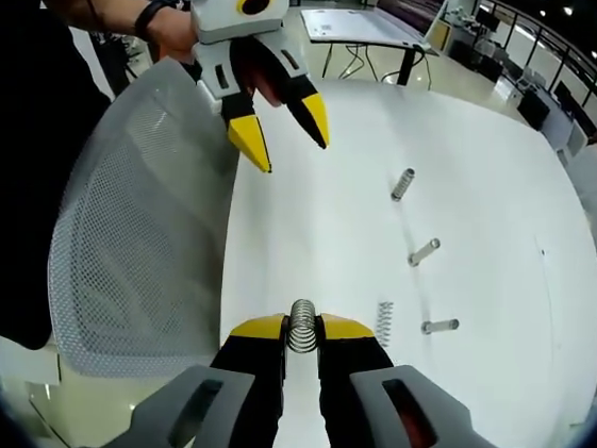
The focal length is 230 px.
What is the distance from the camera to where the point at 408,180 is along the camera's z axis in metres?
0.255

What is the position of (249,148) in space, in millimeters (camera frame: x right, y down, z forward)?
(-36, -55, 156)

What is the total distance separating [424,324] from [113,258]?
360 millimetres

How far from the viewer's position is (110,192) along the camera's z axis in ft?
0.622

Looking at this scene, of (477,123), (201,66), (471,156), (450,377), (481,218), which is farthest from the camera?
(477,123)

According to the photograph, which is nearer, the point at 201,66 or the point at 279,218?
the point at 201,66

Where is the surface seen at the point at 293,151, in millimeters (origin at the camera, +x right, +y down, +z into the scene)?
(-8, -113, 340)

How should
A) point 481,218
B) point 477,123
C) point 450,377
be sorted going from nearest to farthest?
point 450,377 < point 481,218 < point 477,123

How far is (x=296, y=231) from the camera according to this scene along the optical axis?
0.908 feet

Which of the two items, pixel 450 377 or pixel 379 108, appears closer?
pixel 450 377

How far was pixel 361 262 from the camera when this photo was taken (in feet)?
0.845

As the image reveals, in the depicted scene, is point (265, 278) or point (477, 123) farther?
point (477, 123)

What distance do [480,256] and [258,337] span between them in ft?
1.098

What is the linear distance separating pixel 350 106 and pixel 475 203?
0.987ft

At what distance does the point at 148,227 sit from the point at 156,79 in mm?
228

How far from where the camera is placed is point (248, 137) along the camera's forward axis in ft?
0.506

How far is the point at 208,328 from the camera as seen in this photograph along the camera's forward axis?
0.239 metres

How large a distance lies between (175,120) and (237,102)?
222mm

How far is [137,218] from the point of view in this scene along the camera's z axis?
23.2 centimetres

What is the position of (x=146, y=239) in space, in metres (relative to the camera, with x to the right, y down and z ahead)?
(-0.193, 0.021, 0.239)

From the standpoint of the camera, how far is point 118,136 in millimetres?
203

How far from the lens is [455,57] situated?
2636mm

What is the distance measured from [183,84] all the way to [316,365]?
45.5cm
